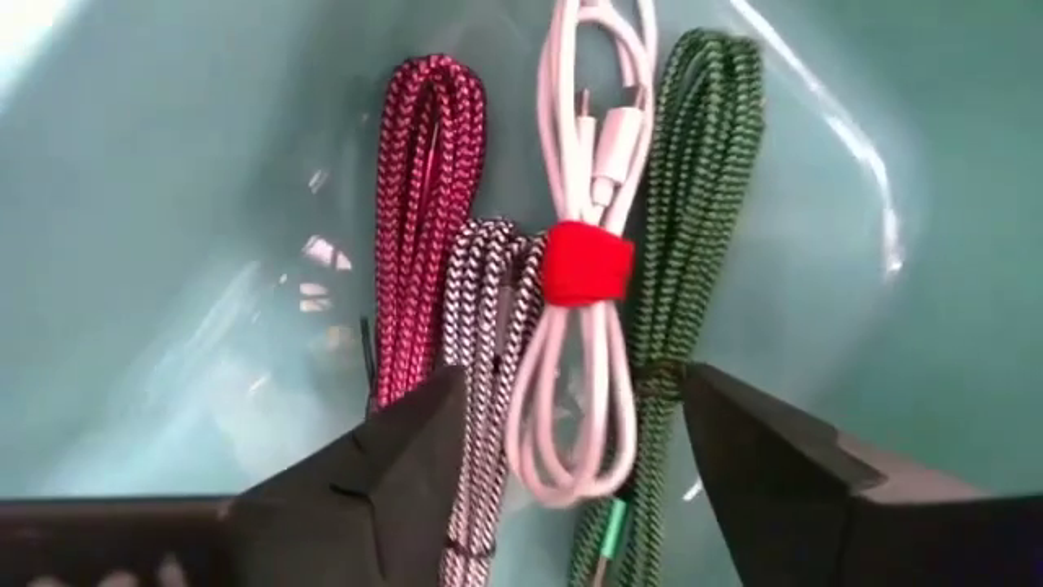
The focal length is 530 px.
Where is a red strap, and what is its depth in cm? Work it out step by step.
Pixel: (589, 258)
Edges: (545, 259), (630, 275)
Size in pixels = √((630 - 545)² + (275 - 259)²) = 86 px
Physical size ≈ 1.9 cm
Depth = focal length × physical size / size in pixels = 530 × 1.9 / 86 = 11.7 cm
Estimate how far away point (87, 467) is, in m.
0.128
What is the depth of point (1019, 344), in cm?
12.3
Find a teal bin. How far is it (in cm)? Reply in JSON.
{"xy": [189, 106], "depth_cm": 12.1}
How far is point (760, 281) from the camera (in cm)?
15.0
